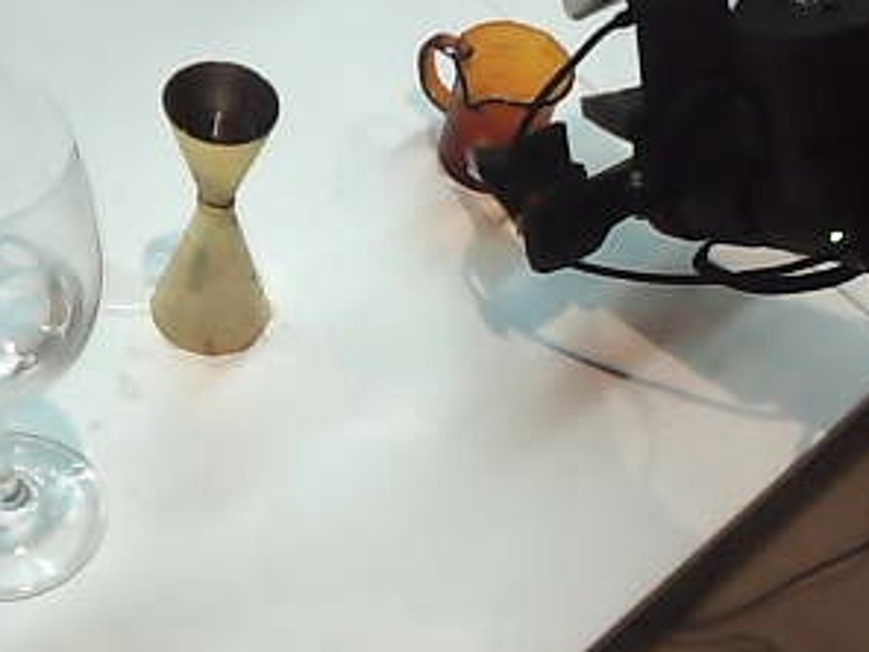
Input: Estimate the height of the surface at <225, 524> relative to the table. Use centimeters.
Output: Around 0.0 cm
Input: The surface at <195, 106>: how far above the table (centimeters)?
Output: Around 11.9 cm
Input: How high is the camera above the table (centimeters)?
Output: Around 47.8 cm
